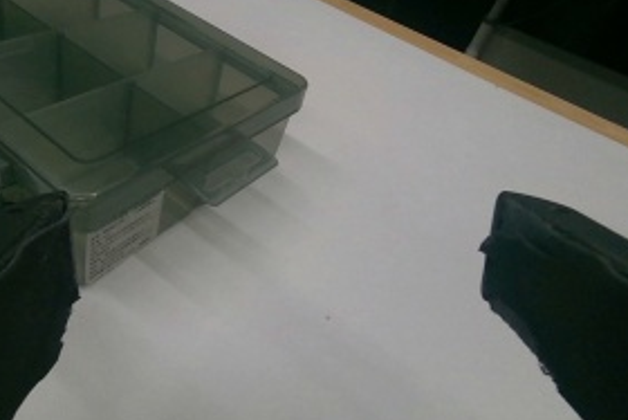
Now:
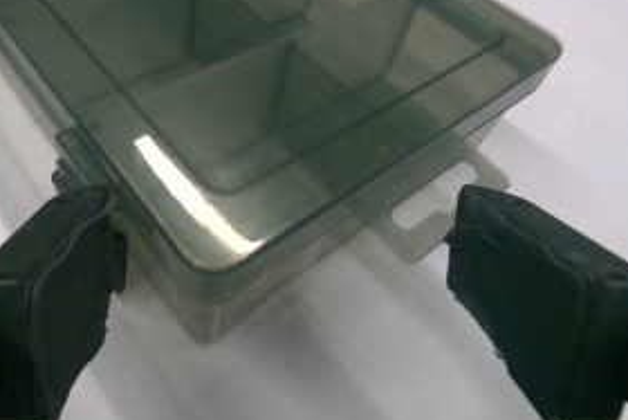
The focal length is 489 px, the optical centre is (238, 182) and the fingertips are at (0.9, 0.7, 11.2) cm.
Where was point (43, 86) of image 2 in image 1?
out of view
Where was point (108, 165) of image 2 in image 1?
[9, 151]
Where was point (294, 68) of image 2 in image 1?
[137, 100]
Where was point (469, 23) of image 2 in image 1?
[252, 69]
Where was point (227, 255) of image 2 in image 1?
[90, 191]
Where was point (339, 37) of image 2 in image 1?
[167, 79]
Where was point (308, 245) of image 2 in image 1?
[150, 199]
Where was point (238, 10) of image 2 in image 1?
[95, 62]
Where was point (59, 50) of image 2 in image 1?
out of view
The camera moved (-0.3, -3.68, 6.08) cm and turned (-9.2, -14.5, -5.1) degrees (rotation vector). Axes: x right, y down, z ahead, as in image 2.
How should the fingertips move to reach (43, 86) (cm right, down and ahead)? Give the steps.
Match in image 1: out of view, so can't triangulate
Estimated depth ≈ 12.0 cm
Right of the camera = (x - centre x) × depth / focal length = (43 - 238) × 12.0 / 489 = -4.8 cm
Down from the camera = (y - centre y) × depth / focal length = (86 - 182) × 12.0 / 489 = -2.4 cm
From the fingertips = (right, down, depth) - fingertips = (-4.8, -2.4, 12.0) - (0.9, 0.7, 11.2) = (-5.7, -3.1, 0.8) cm
Between the fingers? no
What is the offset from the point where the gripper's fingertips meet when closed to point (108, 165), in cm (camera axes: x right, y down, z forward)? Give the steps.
Match in image 1: (9, 151)
Lens distortion: small
Without the rotation = (9, 151) rotated by (9.2, 14.5, 5.1) degrees = (150, 62)
Shift in y = 62 - 165 = -103 px
Pixels from centre = 62 - 182 = -120 px
Depth = (focal length × move down - pixels from centre × move ahead) / shift = (489 × (-3.68) - (-120) × 6.08) / (-103) = (-1799.52 - (-729.6)) / (-103) = -1069.92 / (-103) = 10.4 cm
Right of the camera = (x - centre x) × depth / focal length = (108 - 238) × 10.4 / 489 = -2.8 cm
Down from the camera = (y - centre y) × depth / focal length = (165 - 182) × 10.4 / 489 = -0.4 cm
From the fingertips = (right, down, depth) - fingertips = (-2.8, -0.4, 10.4) - (0.9, 0.7, 11.2) = (-3.7, -1.1, -0.8) cm
Between the fingers? maybe
